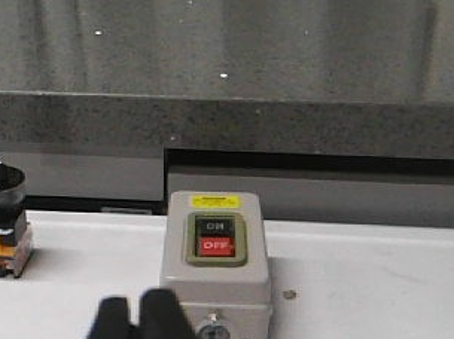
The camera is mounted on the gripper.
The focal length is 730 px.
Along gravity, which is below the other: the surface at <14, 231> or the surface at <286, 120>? The surface at <14, 231> is lower.
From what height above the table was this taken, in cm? It's 26.6 cm up.
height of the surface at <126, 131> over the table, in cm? Its height is 6.9 cm.
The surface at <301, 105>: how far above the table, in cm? It's 9.3 cm up.
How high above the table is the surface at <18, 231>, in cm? It's 3.2 cm up.
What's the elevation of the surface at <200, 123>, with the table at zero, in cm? Its height is 7.7 cm.
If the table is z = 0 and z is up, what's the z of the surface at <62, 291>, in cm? It's 0.0 cm up.
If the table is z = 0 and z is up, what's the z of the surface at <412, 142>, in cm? It's 6.9 cm up.
